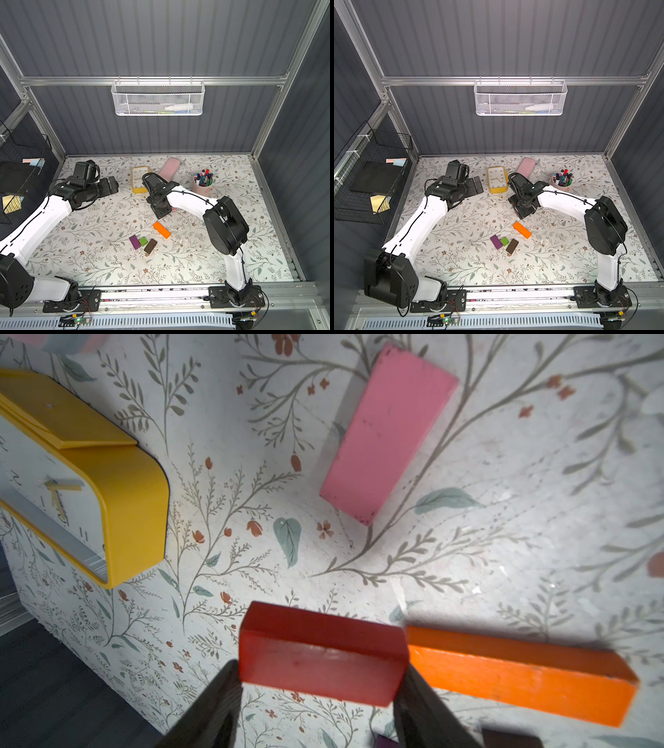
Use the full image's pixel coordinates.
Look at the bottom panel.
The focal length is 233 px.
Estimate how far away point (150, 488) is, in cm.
15.5
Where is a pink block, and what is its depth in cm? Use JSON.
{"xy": [389, 430], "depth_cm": 8.9}
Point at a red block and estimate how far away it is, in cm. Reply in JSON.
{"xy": [324, 645], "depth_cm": 8.1}
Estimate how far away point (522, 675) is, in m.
0.110
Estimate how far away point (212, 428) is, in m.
0.135
